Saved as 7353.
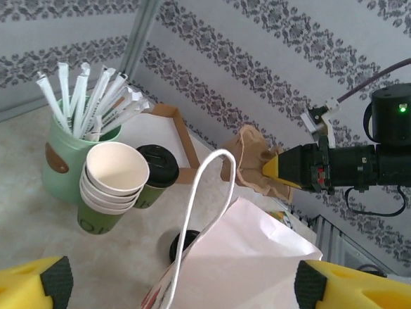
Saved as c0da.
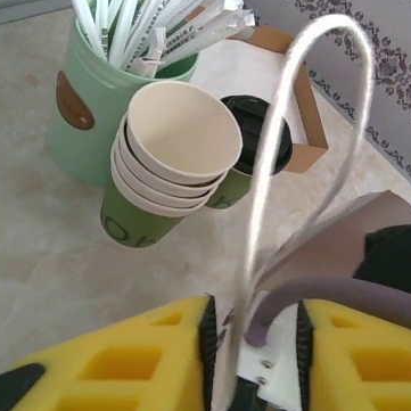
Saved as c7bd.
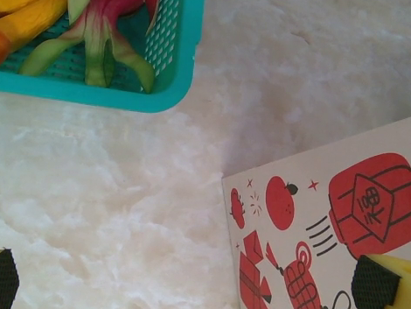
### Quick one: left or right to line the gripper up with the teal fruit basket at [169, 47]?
Left.

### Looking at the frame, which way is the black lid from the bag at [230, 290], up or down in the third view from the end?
Up.

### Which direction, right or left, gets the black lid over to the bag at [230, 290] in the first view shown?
Right.

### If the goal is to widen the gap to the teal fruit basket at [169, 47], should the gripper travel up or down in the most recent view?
Down.

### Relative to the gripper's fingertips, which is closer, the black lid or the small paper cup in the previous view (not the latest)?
The small paper cup.

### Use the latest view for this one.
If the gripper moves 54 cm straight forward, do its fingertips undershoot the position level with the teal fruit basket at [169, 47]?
Nope.

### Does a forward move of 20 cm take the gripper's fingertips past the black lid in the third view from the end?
Nope.

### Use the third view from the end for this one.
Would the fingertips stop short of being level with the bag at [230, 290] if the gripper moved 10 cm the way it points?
Yep.

